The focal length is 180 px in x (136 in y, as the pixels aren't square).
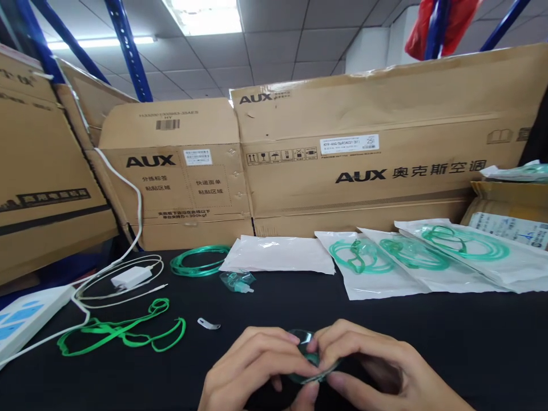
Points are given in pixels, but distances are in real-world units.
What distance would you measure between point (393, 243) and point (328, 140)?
38.2cm

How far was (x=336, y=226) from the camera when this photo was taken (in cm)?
52.3

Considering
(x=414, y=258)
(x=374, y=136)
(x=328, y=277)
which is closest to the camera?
(x=328, y=277)

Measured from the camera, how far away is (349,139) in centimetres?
44.3

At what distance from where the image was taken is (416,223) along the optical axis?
0.51 m

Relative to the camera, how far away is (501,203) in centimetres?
41.1

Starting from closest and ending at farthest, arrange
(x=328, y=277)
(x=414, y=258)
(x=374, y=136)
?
(x=328, y=277) → (x=414, y=258) → (x=374, y=136)

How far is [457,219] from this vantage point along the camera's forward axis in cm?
52.5

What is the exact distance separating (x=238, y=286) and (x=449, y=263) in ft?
1.47

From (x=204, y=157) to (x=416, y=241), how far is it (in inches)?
23.95

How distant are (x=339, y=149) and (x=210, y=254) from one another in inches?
19.99

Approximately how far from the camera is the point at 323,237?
0.50m

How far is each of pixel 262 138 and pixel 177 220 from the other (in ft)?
1.27

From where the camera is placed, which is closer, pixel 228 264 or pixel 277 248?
pixel 228 264

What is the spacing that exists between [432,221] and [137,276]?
2.545ft

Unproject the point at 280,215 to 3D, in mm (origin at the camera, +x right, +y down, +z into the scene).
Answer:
(20, 38, 510)

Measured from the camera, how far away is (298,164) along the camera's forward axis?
0.46 m

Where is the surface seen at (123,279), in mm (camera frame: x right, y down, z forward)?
(-318, 207, 382)

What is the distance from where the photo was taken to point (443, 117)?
424 mm

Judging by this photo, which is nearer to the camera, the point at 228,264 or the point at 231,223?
the point at 228,264

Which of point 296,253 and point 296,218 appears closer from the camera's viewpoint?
point 296,253

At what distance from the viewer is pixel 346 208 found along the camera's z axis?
50.1 cm

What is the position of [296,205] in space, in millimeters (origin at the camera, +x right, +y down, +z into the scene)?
(62, -1, 497)
